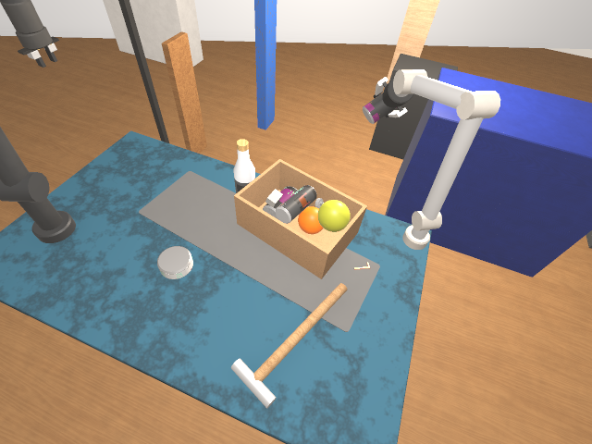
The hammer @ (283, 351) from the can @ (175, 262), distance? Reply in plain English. Roughly 13.9 inches.
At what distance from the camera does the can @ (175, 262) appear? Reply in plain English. Roughly 32.4 inches.
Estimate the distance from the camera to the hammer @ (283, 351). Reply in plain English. Close to 27.9 inches.
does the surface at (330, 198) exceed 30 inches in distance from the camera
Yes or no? Yes
